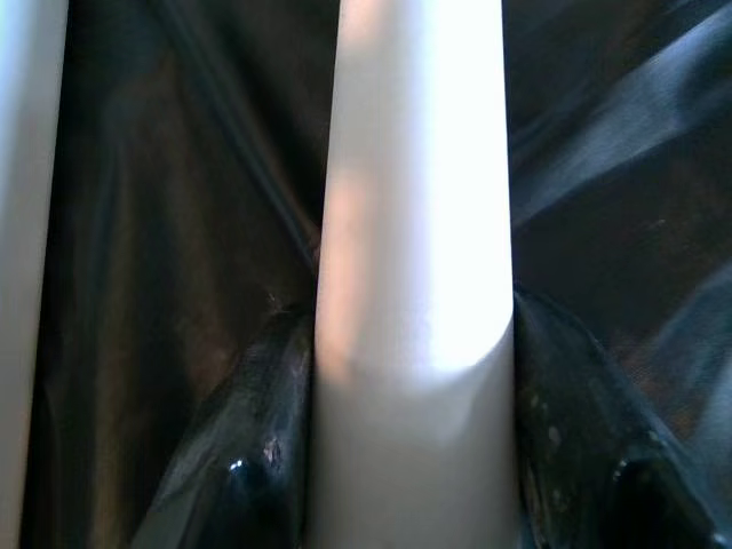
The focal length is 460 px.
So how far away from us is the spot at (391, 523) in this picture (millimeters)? 69 mm
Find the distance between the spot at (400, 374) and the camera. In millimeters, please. 71 mm
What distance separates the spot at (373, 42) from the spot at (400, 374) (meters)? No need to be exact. 0.06 m
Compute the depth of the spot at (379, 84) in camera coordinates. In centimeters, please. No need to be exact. 9 cm
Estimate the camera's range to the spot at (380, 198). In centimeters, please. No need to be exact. 8 cm
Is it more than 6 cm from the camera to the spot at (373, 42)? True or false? True
